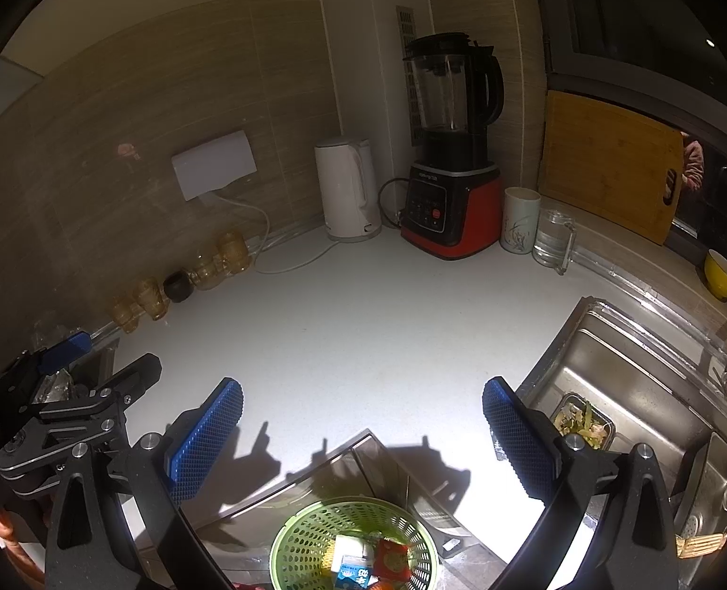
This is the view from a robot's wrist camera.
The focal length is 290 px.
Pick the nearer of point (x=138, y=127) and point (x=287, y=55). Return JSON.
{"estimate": "point (x=138, y=127)"}

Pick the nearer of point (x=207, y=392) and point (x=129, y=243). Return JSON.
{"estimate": "point (x=207, y=392)"}

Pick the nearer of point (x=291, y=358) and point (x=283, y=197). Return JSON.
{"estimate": "point (x=291, y=358)"}

